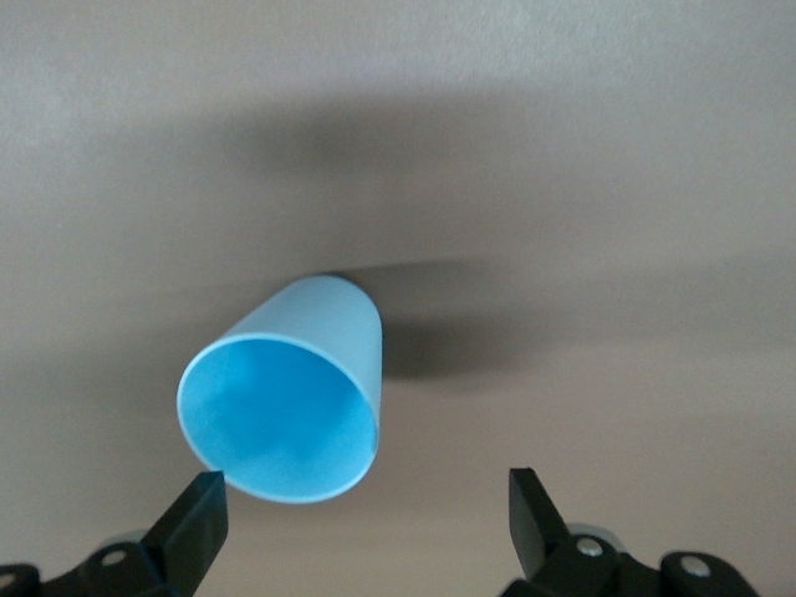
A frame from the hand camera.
How long is a straight line from the fingertips to the paler blue cup @ 280,398?
A) 8.3cm
B) 4.3cm
C) 15.9cm
D) 2.2cm
A
